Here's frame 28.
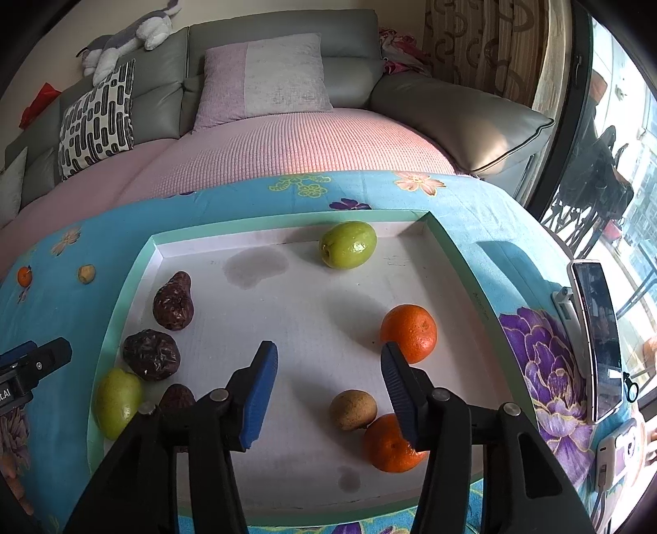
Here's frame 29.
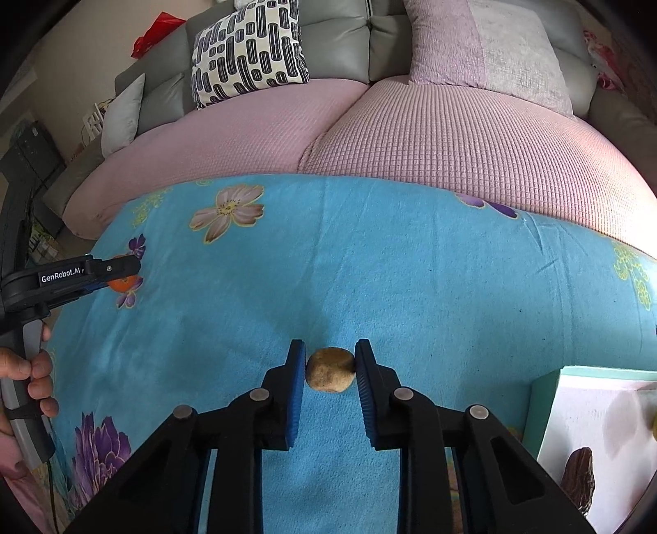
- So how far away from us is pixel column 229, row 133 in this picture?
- 383 mm
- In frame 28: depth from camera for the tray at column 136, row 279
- 184 mm
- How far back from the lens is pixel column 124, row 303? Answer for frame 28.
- 165 mm
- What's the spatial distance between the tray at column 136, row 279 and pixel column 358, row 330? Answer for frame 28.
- 203 mm
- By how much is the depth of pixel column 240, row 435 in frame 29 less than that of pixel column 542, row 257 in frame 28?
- 184 mm
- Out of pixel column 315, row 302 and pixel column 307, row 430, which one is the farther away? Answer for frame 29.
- pixel column 315, row 302
